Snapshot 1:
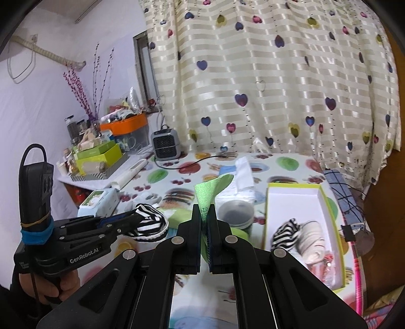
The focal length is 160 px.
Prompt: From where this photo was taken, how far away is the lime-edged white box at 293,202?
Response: 334mm

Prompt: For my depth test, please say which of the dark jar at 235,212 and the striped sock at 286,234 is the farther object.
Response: The dark jar

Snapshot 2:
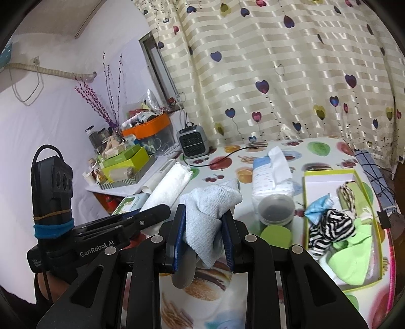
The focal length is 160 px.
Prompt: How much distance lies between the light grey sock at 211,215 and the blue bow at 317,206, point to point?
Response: 218mm

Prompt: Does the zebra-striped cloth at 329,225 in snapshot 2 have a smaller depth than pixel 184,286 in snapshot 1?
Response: Yes

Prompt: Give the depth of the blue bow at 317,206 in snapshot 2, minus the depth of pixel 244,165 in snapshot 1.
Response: -169mm

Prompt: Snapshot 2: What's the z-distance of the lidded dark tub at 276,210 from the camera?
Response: 239mm

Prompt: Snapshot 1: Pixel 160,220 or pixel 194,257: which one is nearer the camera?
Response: Pixel 194,257

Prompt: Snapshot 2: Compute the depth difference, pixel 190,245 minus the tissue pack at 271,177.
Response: -206mm

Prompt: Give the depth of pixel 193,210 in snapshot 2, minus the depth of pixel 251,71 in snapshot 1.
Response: -449mm

